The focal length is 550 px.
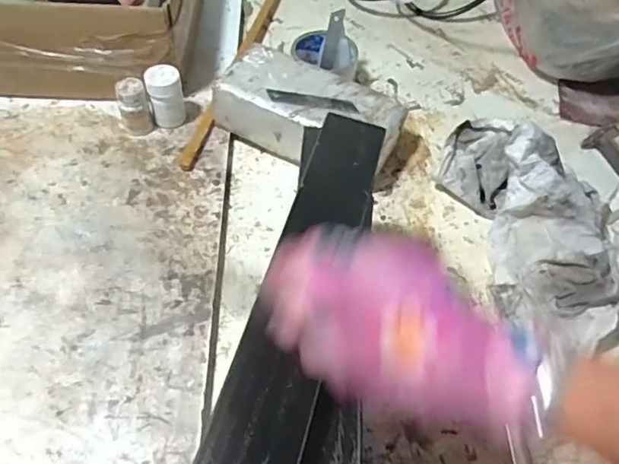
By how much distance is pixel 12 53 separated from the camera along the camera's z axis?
0.61 meters

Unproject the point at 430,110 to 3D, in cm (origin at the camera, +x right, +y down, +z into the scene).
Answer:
(15.9, -16.0, 72.4)

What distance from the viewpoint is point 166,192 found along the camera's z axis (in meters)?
0.59

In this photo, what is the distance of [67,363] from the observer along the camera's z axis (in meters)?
0.47

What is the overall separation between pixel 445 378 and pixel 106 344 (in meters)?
0.34

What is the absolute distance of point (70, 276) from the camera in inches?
20.52

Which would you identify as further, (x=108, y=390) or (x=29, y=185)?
(x=29, y=185)

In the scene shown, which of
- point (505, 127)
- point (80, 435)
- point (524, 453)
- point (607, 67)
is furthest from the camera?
point (607, 67)

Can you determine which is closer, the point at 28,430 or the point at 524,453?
the point at 524,453

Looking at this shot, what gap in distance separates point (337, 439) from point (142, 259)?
1.008ft

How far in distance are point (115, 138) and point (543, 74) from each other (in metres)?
0.58

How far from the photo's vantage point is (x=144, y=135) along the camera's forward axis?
0.64m

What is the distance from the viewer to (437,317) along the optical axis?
0.851ft

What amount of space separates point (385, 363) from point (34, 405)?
33.5cm

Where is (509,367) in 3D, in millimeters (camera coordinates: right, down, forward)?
(92, 62, 252)

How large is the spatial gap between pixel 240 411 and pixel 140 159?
0.41 m

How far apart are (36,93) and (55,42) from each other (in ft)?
0.32

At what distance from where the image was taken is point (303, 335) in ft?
0.91

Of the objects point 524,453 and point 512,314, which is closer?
point 524,453

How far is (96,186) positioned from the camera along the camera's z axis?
0.59 metres

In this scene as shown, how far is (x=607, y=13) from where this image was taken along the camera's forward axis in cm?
64.2

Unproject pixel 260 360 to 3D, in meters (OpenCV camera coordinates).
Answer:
(-0.027, 0.071, 0.301)

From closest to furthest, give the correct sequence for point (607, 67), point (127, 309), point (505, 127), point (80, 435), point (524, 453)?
point (524, 453)
point (80, 435)
point (127, 309)
point (505, 127)
point (607, 67)
